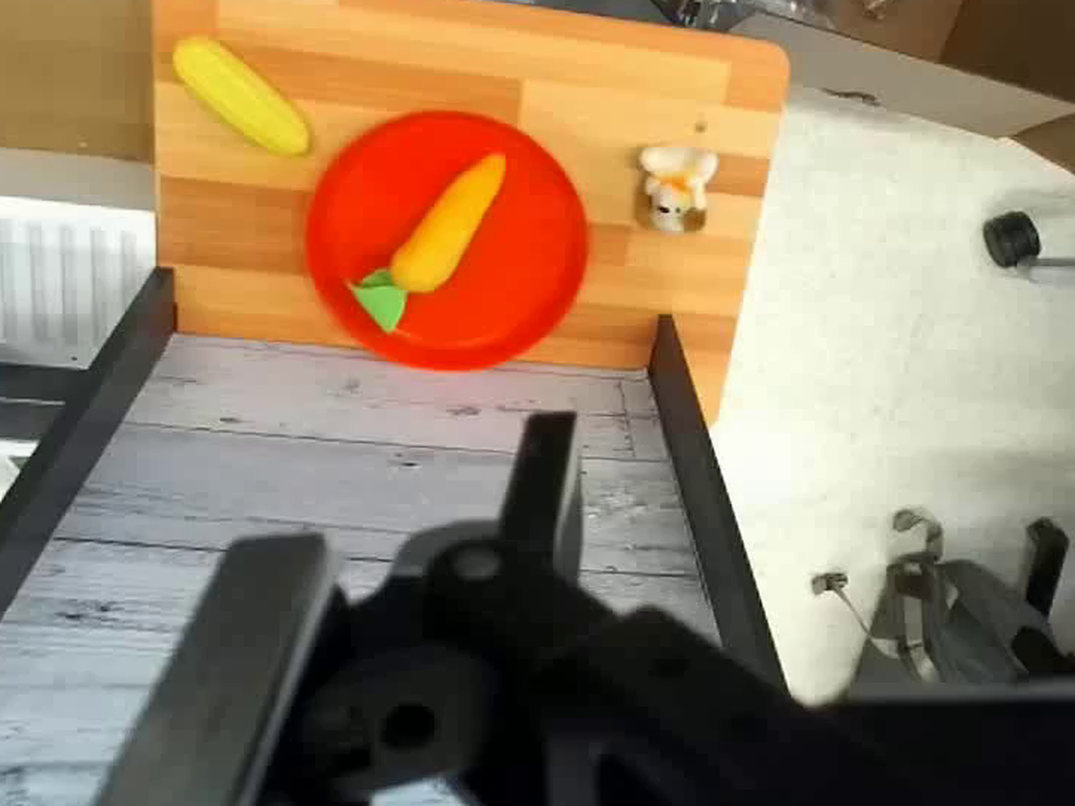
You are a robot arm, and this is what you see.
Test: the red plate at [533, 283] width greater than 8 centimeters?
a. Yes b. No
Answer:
a
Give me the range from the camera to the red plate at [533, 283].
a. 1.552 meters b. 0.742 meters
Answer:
b
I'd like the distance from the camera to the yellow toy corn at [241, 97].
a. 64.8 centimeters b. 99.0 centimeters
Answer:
a
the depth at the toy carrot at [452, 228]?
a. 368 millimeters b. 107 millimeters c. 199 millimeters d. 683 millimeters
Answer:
d
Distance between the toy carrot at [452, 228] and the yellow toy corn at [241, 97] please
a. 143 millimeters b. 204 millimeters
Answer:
a
